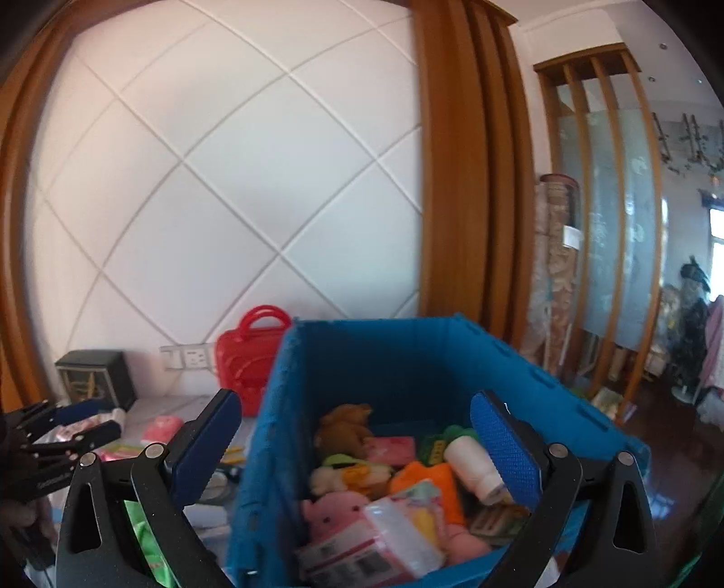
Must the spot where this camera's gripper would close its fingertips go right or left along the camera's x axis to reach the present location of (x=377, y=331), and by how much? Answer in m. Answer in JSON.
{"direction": "right", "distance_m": 0.050}

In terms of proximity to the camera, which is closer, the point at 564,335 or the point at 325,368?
the point at 325,368

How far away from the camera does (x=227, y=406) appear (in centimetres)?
9.3

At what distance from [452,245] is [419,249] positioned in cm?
13.2

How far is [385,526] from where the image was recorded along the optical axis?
177 mm

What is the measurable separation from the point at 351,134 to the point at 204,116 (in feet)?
1.539

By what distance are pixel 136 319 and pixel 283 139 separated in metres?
0.716

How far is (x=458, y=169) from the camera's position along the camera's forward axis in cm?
77.0

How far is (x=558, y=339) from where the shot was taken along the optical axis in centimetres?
103.3

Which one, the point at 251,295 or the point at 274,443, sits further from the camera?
the point at 251,295

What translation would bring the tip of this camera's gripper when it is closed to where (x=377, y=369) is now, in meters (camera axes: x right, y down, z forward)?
(0.050, 0.113, 0.548)

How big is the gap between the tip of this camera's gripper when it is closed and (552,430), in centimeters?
36.1

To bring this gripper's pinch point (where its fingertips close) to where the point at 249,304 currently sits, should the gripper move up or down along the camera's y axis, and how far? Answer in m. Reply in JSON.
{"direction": "up", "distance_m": 0.052}

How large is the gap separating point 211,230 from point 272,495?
0.727 metres

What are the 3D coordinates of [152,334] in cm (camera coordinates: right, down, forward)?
(-64.3, 7.8, 70.6)

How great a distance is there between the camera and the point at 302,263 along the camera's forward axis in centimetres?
81.9

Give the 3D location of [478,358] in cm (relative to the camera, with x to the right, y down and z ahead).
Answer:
(25.3, 10.2, 53.1)

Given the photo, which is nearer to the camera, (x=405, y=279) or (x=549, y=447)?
(x=549, y=447)

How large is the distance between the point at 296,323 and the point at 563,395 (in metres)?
0.515

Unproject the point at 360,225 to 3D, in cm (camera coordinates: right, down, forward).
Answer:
(1.4, -26.2, 84.7)

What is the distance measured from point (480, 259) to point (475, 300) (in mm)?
135

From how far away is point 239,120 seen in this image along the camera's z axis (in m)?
0.637

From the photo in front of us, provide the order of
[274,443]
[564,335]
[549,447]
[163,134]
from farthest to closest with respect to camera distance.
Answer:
[564,335], [163,134], [274,443], [549,447]

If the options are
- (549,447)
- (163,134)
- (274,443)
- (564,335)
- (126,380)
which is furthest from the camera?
(564,335)

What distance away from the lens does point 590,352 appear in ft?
3.687

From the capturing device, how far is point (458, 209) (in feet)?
2.646

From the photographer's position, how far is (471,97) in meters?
0.677
